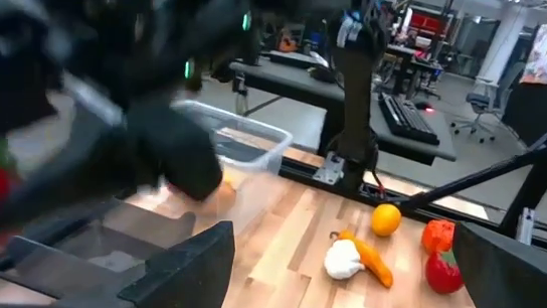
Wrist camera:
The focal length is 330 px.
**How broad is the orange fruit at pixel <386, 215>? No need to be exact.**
Width-wise, the orange fruit at pixel <386, 215> comes in at 6 cm.

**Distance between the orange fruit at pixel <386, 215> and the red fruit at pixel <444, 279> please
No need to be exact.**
The orange fruit at pixel <386, 215> and the red fruit at pixel <444, 279> are 16 cm apart.

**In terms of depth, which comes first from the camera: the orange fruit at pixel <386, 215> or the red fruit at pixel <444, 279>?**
Of the orange fruit at pixel <386, 215> and the red fruit at pixel <444, 279>, nearest the camera position is the red fruit.

